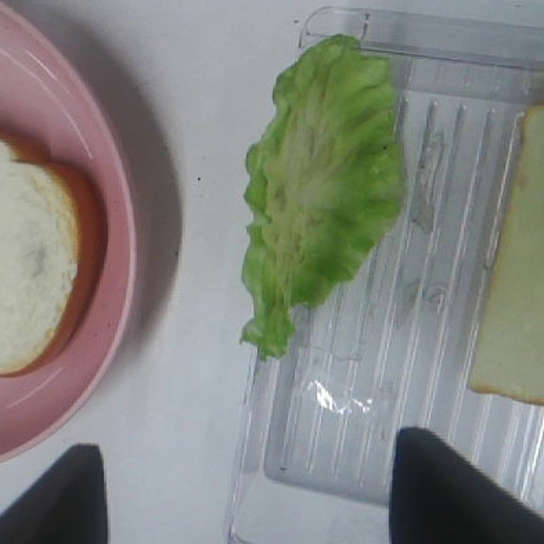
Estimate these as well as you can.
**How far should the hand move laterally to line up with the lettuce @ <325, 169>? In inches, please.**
1.5 right

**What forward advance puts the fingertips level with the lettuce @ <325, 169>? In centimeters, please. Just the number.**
16.1

